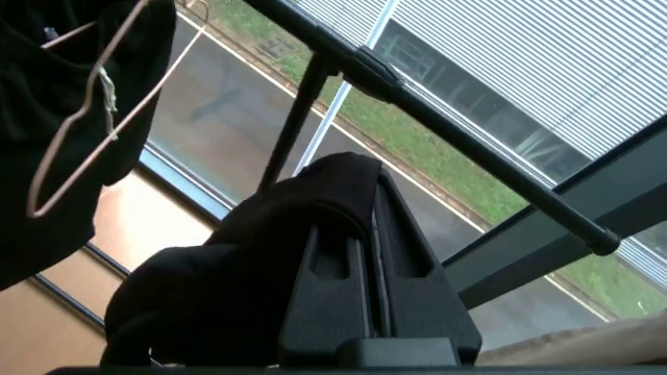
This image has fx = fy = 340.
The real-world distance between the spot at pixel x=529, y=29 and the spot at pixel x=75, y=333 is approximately 1375 mm.
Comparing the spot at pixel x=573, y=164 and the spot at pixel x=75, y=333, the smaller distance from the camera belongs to the spot at pixel x=573, y=164.
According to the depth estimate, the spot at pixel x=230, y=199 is 1335 mm from the camera.
